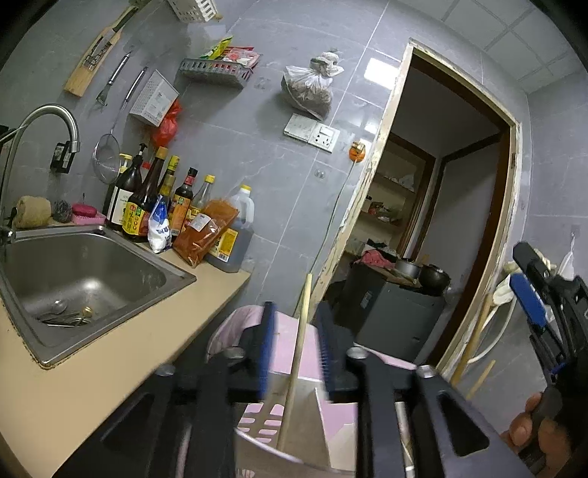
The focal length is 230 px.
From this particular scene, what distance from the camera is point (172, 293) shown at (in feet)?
1.249

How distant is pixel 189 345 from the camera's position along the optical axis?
31.3 centimetres

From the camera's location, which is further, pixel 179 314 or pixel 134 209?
pixel 134 209

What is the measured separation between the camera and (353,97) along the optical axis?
69.2cm

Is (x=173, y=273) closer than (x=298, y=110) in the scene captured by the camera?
Yes

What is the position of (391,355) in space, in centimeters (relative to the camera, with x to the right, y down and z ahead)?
(57.1, 67.1, 113.2)

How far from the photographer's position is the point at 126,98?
449 millimetres

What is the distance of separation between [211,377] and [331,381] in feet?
0.137

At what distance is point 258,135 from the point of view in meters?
0.707

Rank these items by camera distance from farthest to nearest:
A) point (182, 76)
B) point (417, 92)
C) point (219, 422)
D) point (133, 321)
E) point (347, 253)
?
point (347, 253) → point (417, 92) → point (182, 76) → point (133, 321) → point (219, 422)

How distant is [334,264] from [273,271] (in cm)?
20.0

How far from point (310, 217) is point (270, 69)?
1.924 ft

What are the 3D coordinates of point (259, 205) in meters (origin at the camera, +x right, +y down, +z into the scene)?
(-0.108, -0.106, 0.722)

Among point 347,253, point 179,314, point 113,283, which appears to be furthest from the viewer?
point 347,253

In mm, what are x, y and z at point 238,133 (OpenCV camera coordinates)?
(-188, -357, 708)

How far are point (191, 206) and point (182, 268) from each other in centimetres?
24.8

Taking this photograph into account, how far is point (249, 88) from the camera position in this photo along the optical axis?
696 mm

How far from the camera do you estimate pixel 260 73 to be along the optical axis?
27.22 inches

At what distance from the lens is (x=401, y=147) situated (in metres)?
1.918

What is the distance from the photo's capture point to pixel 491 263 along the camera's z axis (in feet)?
2.446

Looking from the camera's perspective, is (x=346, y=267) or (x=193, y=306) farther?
(x=346, y=267)

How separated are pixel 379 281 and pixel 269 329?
3.833 feet

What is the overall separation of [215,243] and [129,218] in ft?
0.863
